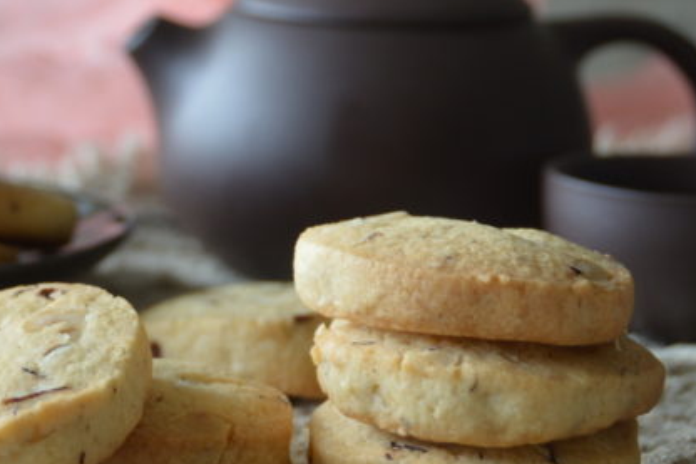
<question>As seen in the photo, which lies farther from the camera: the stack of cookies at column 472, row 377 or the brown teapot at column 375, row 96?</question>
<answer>Probably the brown teapot.</answer>
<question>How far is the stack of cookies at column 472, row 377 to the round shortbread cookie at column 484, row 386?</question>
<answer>Looks like 2 mm.</answer>
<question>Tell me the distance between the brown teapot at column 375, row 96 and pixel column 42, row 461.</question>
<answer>About 189 mm apart.</answer>
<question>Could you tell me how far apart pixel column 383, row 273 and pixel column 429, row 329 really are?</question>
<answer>The distance is about 11 mm.</answer>
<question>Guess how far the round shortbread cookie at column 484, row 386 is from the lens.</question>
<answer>About 373 mm from the camera.</answer>
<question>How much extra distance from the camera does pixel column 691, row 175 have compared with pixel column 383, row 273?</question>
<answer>Pixel column 691, row 175 is farther by 157 mm.</answer>
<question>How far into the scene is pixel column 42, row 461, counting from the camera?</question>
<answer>Close to 374 mm.</answer>
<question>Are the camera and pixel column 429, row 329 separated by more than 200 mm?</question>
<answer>Yes.</answer>
